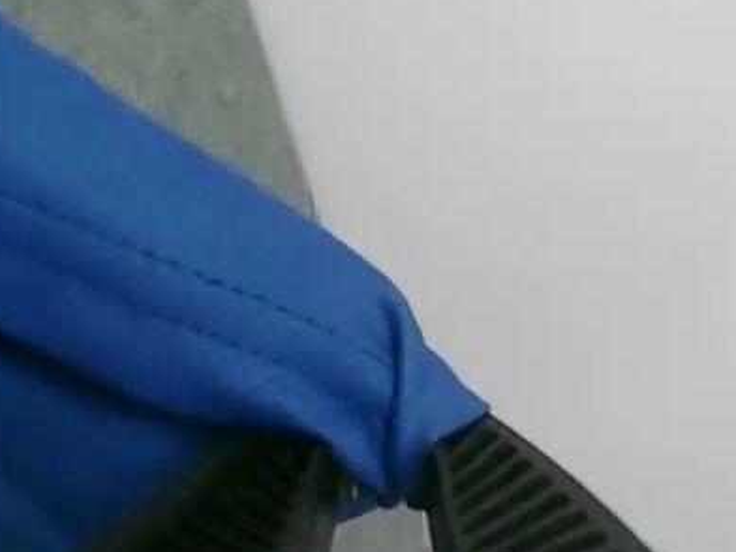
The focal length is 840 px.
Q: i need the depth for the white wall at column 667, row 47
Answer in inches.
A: 15.7
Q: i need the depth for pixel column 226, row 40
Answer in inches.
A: 16.9
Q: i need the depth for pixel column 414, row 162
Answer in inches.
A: 18.6
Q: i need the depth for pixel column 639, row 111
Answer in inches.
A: 16.4
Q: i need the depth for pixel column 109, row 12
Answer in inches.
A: 14.4
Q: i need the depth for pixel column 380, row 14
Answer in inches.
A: 17.3
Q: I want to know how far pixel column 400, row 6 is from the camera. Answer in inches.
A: 17.1
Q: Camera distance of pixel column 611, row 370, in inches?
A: 19.4
